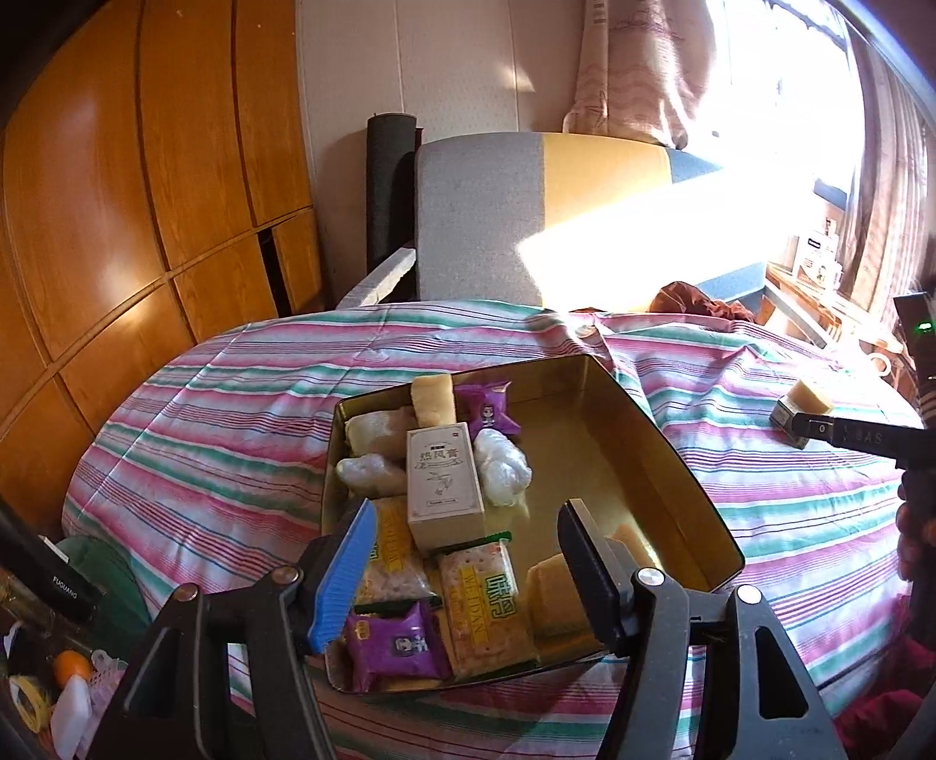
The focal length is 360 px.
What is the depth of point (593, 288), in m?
0.973
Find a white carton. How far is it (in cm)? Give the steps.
Pixel: (443, 491)
Edge pixels: (408, 494), (478, 482)
Size in pixels = √((478 − 408)² + (494 − 482)²) = 71 px
Actual size ≈ 5.1 cm
Distance = focal length × actual size ÷ size in pixels = 360 × 5.1 ÷ 71 = 25.9 cm
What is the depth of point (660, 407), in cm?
38.7
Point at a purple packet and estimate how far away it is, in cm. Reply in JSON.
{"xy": [408, 645], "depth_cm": 18.5}
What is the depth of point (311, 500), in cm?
31.6
